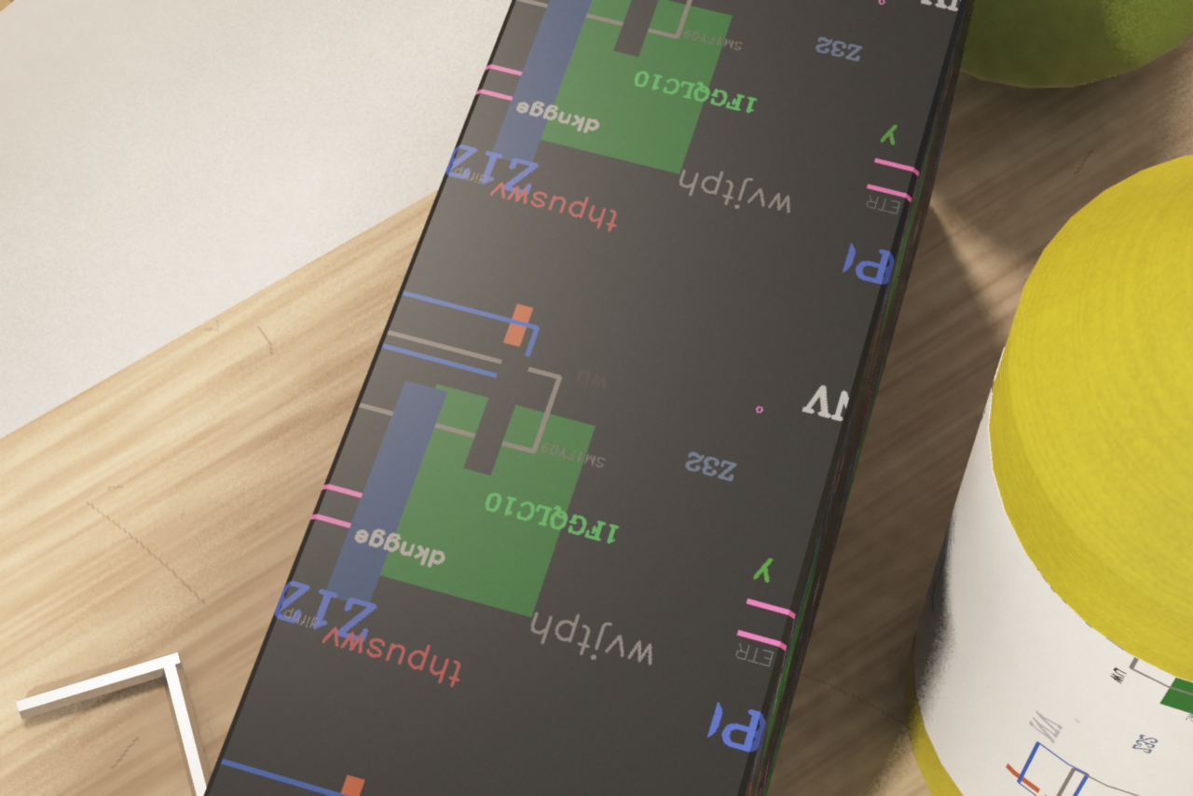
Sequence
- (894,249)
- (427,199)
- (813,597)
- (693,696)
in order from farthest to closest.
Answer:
(427,199) > (813,597) > (894,249) > (693,696)

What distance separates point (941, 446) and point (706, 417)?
115 mm

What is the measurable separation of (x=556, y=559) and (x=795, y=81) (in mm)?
76

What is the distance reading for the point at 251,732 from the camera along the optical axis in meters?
0.269

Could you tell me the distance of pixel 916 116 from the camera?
307 millimetres

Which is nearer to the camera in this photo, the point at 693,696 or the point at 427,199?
the point at 693,696

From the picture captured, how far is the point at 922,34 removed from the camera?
313 mm

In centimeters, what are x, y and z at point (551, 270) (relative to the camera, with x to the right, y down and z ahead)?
(-0.6, -1.6, 29.7)

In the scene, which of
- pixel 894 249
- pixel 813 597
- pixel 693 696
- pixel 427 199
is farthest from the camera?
pixel 427 199

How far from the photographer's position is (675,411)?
11.32 inches

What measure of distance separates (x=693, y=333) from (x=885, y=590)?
0.339ft

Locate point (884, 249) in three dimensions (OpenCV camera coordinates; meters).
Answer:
(0.037, -0.019, 0.298)

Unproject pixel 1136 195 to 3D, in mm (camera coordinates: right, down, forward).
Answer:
(64, -24, 271)

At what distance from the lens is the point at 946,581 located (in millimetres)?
323

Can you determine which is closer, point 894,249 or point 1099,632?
point 1099,632

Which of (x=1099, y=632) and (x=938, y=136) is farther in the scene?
(x=938, y=136)

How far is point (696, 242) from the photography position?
299mm

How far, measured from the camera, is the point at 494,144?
12.04 inches

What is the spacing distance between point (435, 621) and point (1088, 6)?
170mm

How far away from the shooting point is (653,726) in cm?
26.9

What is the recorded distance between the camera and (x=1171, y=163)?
280mm

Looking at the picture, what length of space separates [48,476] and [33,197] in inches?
2.24

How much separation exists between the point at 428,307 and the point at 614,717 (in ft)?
0.196
